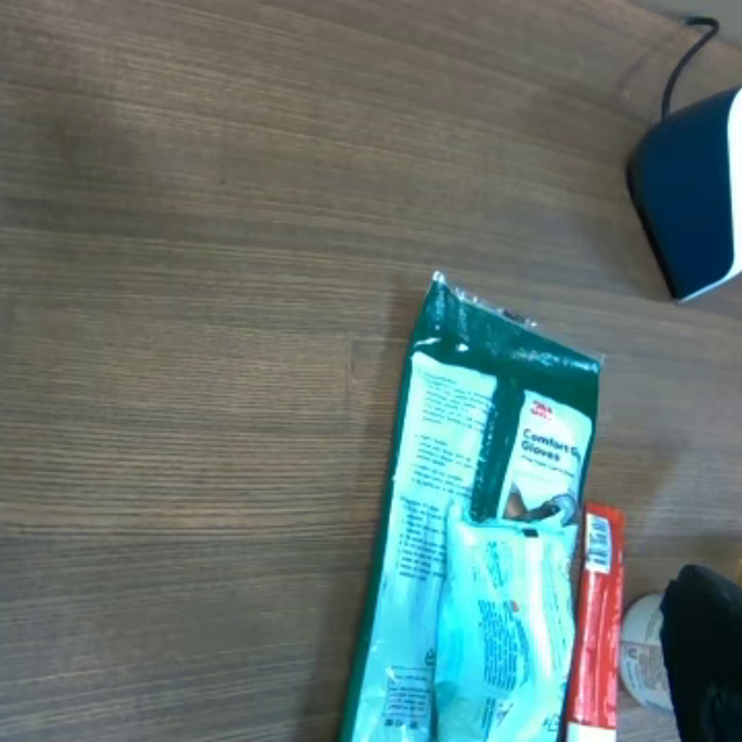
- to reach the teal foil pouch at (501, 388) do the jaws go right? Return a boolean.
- true
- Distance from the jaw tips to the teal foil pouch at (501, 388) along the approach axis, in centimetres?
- 25.9 cm
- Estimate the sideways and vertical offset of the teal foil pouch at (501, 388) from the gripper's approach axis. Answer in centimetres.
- right: 10.1 cm; down: 9.9 cm
